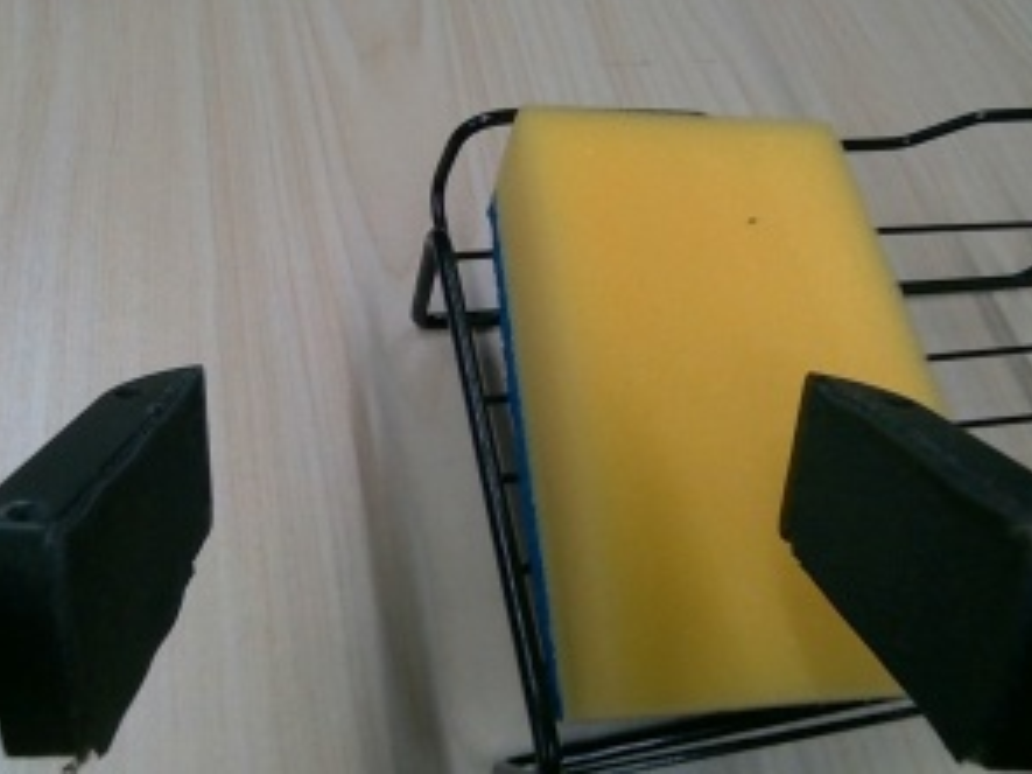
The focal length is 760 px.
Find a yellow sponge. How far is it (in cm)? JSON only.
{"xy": [697, 288], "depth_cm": 14.2}
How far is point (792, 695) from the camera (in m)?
0.11
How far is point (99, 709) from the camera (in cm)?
6.8
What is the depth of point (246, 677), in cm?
15.8
